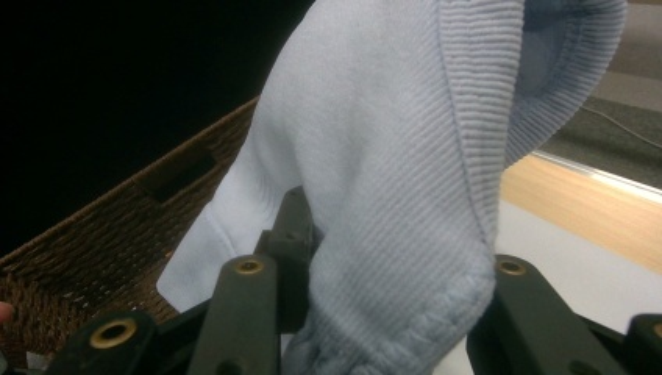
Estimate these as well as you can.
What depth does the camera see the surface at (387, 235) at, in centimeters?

It's 6cm away.

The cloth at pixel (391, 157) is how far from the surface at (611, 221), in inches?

16in

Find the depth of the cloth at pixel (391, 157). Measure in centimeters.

Estimated at 7cm.

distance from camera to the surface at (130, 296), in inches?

It's 16in away.

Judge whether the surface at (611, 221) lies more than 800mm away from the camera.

No

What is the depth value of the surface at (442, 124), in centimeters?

6cm from the camera.

